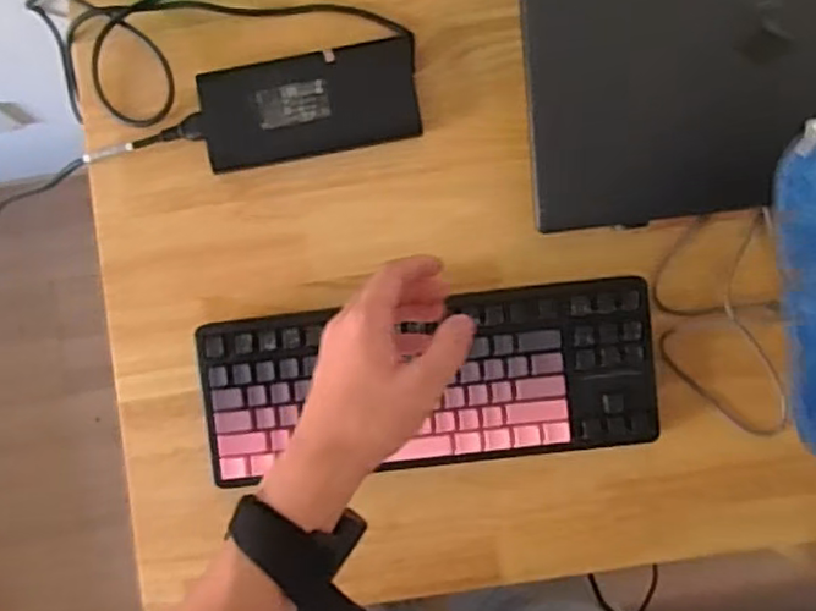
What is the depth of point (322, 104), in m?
0.668
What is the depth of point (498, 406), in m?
0.630
